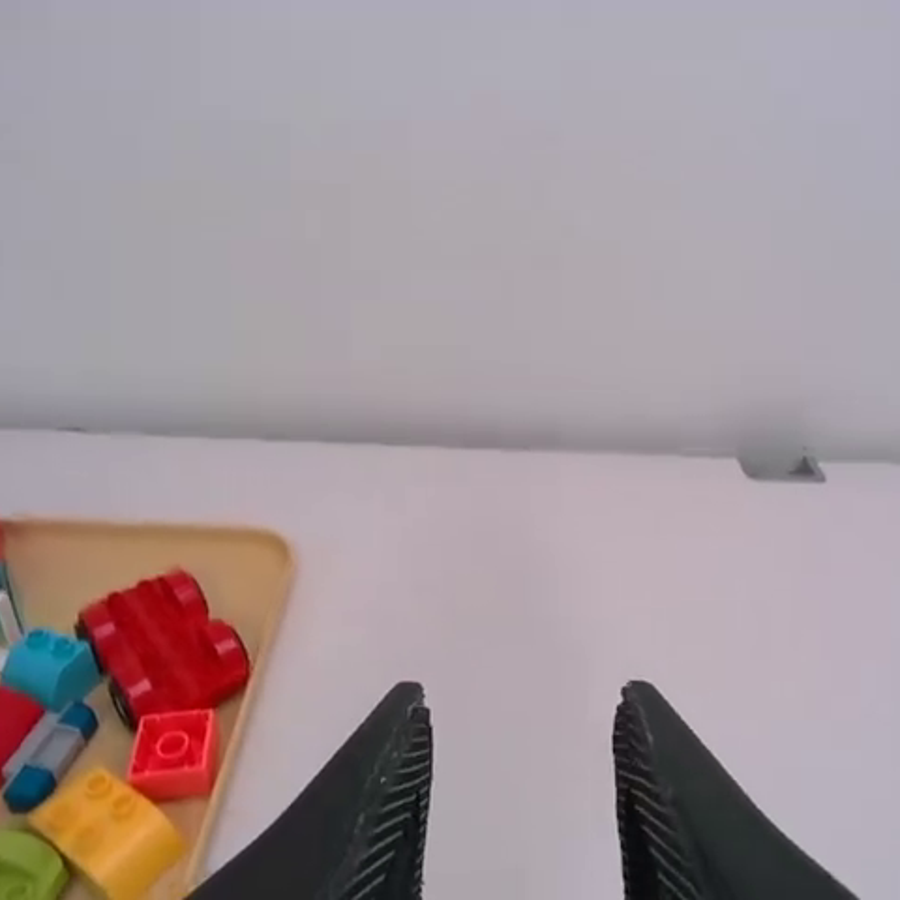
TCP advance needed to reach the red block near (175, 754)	16.0 cm
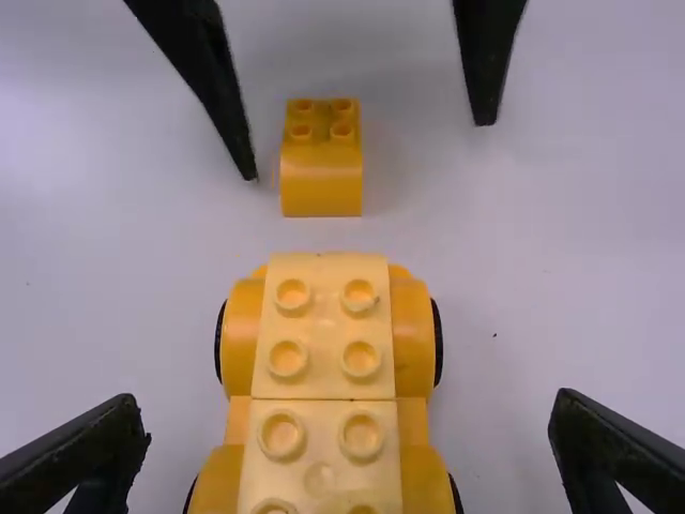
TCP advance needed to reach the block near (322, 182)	8.6 cm
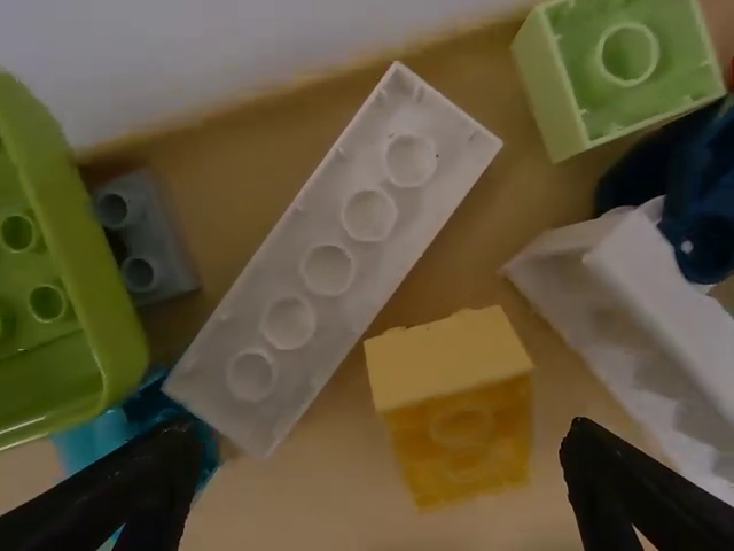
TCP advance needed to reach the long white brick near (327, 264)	2.8 cm
